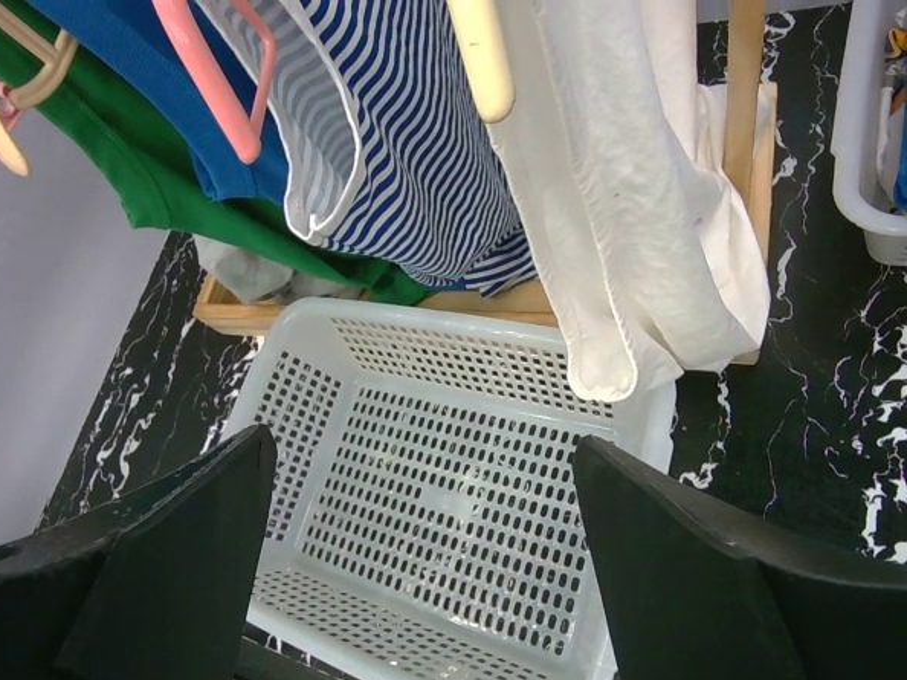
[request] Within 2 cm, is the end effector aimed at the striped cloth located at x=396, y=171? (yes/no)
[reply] no
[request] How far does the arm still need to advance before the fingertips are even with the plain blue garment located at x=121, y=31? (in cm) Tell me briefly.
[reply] Approximately 24.0 cm.
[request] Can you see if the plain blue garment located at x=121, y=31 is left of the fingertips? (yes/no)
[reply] yes
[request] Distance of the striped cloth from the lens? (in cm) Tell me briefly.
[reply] I'd say 31.1 cm.
